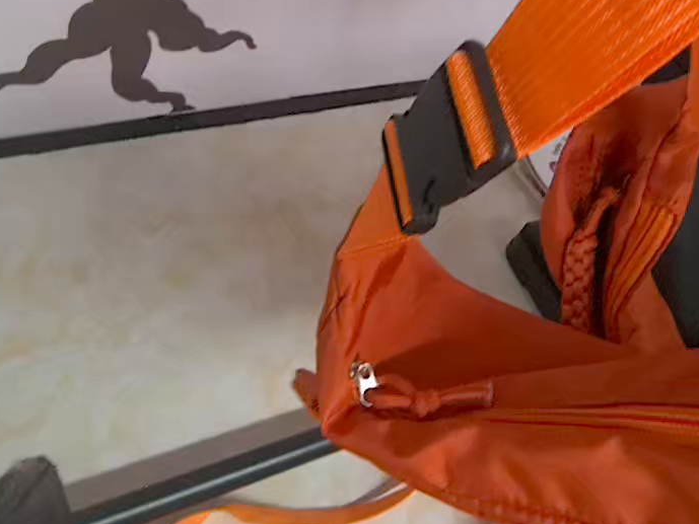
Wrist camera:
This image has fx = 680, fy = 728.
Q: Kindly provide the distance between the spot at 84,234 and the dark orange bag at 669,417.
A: about 45.1cm
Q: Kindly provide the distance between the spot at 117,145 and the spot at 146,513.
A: about 29.3cm
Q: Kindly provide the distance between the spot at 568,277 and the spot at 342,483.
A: about 24.3cm
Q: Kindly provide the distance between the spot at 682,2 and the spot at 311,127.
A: about 55.9cm
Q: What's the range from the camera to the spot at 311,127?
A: about 68.5cm
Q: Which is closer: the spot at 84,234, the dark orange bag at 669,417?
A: the dark orange bag at 669,417
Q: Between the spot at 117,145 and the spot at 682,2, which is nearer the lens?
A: the spot at 682,2
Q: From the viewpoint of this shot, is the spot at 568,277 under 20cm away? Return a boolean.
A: false
